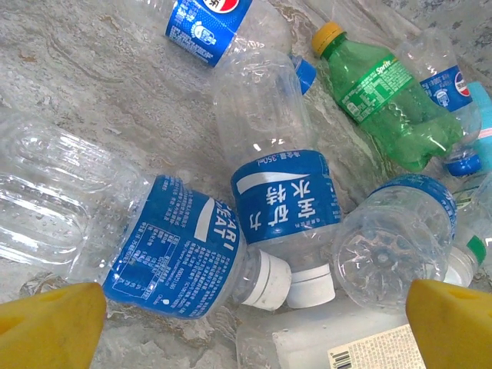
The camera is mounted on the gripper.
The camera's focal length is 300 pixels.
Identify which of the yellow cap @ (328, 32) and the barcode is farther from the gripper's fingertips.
The yellow cap.

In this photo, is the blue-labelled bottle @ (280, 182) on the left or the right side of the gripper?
Right.

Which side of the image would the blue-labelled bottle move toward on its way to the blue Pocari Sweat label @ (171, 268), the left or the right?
Left.

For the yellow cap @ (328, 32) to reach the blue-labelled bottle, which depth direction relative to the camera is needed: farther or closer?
Closer.

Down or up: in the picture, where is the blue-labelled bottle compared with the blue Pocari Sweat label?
Up.

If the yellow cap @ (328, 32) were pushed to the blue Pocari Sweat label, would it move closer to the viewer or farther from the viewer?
Closer.

